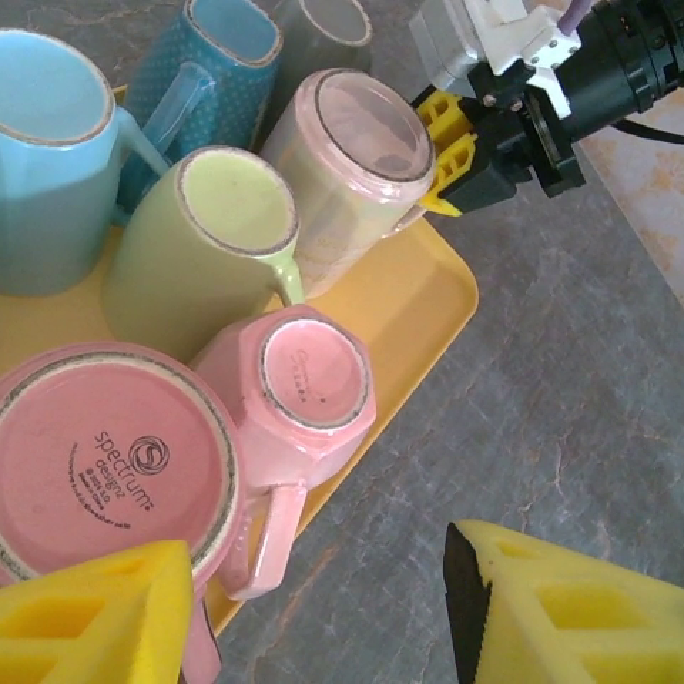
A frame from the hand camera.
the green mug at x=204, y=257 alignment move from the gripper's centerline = Left 0.047 metres, up 0.003 metres
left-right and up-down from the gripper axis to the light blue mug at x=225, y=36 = Left 0.047 metres, up 0.089 metres
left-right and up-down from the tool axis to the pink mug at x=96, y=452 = Left 0.065 metres, down 0.029 metres
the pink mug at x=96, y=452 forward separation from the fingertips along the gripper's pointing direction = 0.064 metres
